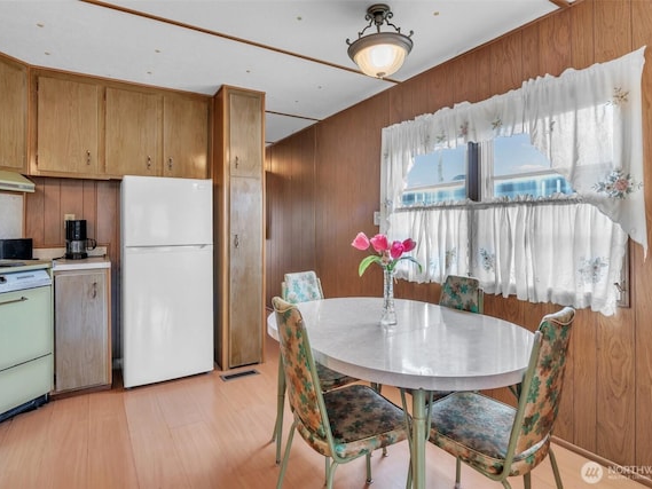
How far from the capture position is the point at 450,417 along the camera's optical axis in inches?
59.8

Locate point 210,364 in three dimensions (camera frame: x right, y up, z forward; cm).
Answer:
(-102, -105, 316)

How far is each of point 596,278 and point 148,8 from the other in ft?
9.57

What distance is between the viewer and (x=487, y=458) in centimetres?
128

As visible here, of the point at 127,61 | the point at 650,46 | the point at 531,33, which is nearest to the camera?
the point at 650,46

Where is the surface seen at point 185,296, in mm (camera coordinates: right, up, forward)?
(-1190, -435, 3038)

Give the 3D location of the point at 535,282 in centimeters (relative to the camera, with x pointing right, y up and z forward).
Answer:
(126, -23, 220)

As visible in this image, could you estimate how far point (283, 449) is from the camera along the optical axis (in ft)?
6.89

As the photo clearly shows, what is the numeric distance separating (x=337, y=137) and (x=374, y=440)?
329 centimetres

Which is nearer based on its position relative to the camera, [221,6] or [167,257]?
[221,6]

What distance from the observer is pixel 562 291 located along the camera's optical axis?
2.09 meters

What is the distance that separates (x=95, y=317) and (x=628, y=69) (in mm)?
3728

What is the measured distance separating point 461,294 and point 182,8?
234cm

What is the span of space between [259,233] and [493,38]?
93.0 inches

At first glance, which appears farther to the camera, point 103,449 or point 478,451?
point 103,449

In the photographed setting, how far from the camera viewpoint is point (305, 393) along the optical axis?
4.41 feet

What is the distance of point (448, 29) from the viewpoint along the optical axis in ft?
7.59

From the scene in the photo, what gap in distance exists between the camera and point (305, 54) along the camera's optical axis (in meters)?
2.63

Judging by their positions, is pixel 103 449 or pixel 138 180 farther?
pixel 138 180

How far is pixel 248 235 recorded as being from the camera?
336 cm

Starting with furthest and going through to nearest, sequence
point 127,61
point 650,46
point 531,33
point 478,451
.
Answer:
1. point 127,61
2. point 531,33
3. point 650,46
4. point 478,451

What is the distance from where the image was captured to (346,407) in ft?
5.24

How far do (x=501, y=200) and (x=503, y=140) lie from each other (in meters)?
0.43
